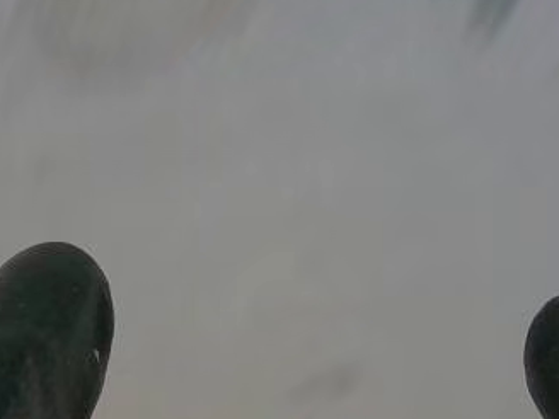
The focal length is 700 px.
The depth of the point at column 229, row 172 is 22.0 centimetres.
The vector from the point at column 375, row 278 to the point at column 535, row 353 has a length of 15.1 centimetres.
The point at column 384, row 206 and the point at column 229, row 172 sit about 5.5 centimetres from each other.
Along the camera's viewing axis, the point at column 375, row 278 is 25.3 centimetres out.
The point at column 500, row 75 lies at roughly 22.1 centimetres from the camera.
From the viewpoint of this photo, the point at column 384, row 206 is 23.8 centimetres away.
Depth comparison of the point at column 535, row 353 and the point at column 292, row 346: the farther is the point at column 292, row 346.
